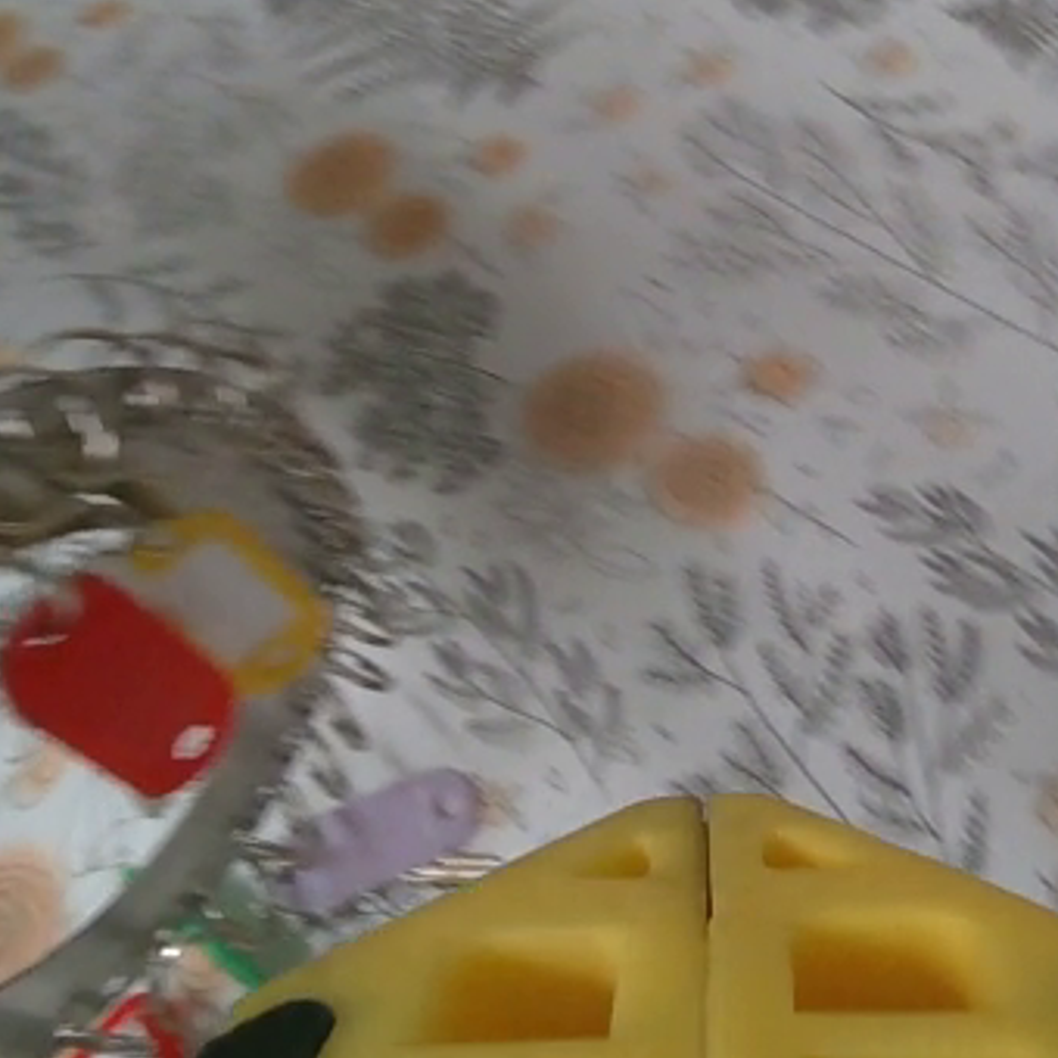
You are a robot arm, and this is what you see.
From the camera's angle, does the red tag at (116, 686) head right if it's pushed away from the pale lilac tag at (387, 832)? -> No.
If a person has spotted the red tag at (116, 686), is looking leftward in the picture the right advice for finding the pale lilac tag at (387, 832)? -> No.
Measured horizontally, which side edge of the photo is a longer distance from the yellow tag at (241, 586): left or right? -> Right.
